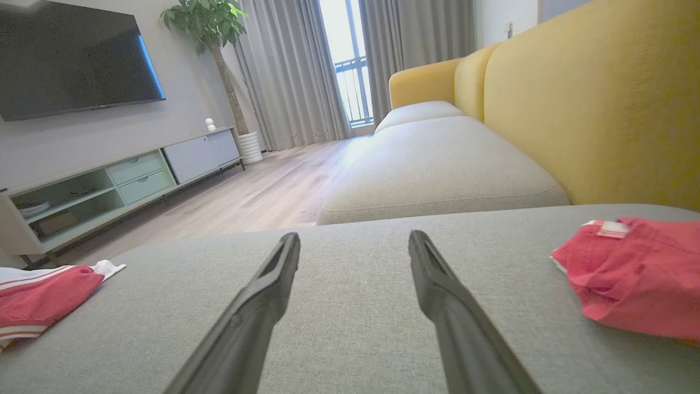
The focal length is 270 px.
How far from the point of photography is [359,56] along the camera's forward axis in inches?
135.99

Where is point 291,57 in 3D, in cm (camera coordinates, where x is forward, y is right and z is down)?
(350.6, -77.7, -212.2)

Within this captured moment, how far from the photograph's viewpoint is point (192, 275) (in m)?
0.40

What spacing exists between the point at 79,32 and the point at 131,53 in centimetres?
40.2

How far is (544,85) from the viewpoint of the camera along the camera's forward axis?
655mm

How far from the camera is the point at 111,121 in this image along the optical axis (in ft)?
7.00

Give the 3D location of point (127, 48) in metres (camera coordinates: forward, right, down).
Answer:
(2.191, -1.891, -1.447)

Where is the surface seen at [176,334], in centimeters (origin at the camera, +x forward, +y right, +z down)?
(28.5, -18.7, 12.4)

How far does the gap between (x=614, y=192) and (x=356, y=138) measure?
3.37 metres

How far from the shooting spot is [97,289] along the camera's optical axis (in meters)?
0.42

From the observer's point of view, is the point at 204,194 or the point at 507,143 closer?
the point at 507,143

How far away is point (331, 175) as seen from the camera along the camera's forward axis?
7.238 feet

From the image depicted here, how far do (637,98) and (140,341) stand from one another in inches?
29.84

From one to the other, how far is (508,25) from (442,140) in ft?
5.09

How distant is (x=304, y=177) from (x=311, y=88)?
75.98 inches

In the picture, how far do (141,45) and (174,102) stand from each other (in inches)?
20.91

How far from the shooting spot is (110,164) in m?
1.79

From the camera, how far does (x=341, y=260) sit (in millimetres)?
346

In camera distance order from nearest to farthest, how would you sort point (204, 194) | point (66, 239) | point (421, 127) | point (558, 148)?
1. point (558, 148)
2. point (421, 127)
3. point (66, 239)
4. point (204, 194)

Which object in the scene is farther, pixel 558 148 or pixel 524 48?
pixel 524 48

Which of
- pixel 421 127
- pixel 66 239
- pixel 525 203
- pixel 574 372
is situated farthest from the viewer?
pixel 66 239

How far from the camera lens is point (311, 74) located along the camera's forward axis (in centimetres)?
354.3

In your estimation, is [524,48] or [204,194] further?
[204,194]
